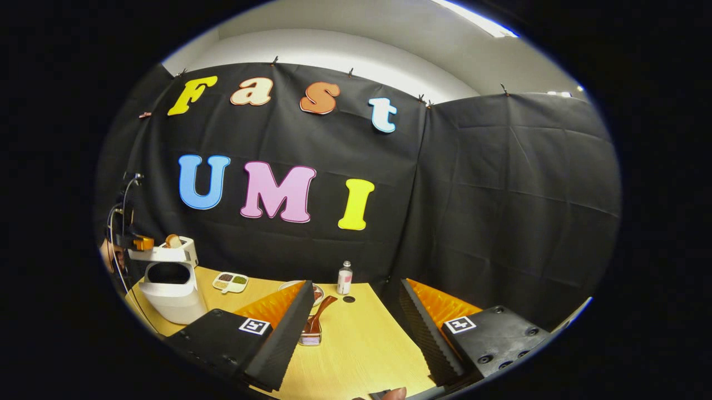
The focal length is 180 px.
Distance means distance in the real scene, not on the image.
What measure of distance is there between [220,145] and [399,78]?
54.23 inches

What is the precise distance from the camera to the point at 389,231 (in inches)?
41.32

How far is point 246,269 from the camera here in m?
0.765

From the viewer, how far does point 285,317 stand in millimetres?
81

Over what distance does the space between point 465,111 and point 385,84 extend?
599 millimetres

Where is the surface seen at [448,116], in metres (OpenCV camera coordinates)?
(0.613, -0.668, 0.937)

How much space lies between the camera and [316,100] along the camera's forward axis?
81.2 centimetres

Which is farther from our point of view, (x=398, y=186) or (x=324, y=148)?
(x=398, y=186)

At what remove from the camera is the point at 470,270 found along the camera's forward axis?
65.4 centimetres

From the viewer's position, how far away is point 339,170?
89.8 centimetres

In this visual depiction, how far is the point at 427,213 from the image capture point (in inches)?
37.61

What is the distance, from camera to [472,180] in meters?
0.761

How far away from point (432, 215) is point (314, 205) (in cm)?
63.6

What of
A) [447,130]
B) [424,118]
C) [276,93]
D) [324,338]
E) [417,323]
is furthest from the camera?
[424,118]

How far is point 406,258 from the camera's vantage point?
3.281ft

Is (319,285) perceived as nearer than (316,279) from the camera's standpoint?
Yes

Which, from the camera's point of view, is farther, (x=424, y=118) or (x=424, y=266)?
(x=424, y=118)

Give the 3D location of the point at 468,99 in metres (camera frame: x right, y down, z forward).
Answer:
(0.739, -0.794, 0.802)

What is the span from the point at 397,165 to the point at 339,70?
838mm

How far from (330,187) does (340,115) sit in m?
0.463

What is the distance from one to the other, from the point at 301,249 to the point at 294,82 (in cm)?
106.6

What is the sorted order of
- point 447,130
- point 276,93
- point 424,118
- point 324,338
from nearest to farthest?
point 324,338
point 276,93
point 447,130
point 424,118

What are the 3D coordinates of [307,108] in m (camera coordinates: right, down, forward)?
(-0.262, -0.584, 0.802)
